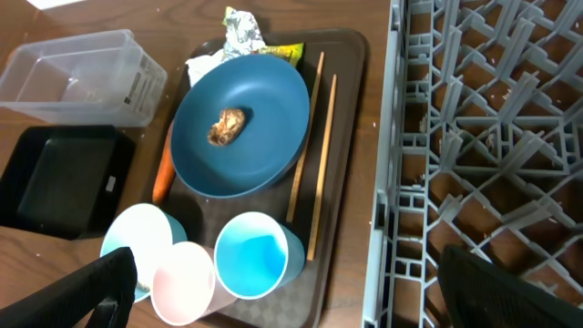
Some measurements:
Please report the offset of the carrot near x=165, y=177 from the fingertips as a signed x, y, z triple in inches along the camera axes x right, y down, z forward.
(-7.1, -0.5, 13.3)
